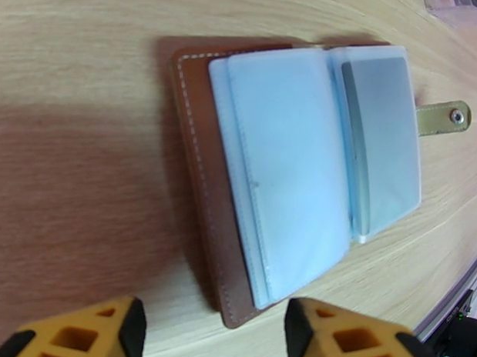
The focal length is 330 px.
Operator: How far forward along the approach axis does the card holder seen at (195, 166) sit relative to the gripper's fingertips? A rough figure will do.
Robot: 3 cm ahead.
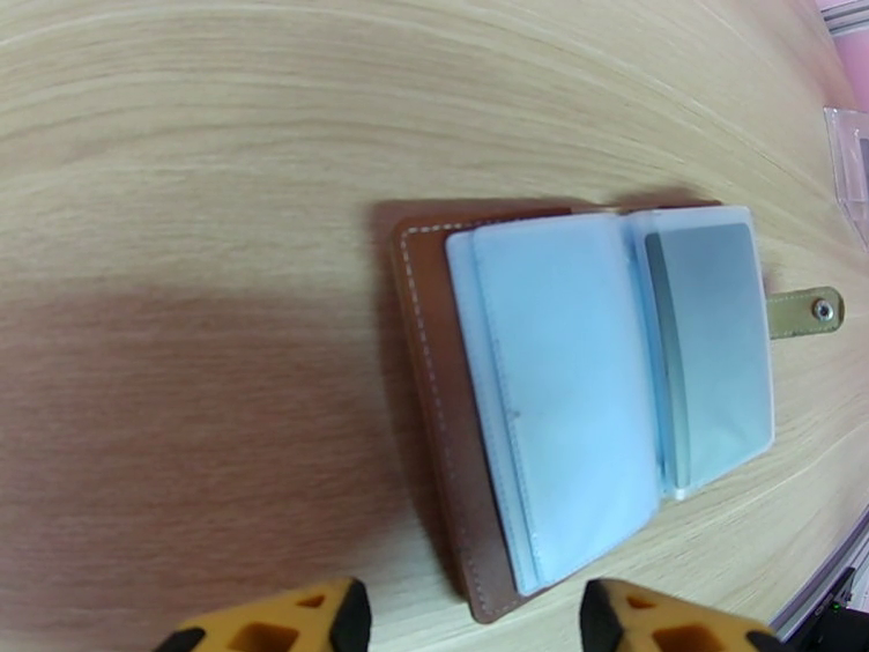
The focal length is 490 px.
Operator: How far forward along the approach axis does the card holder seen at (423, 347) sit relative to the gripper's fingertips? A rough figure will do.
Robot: 4 cm ahead.
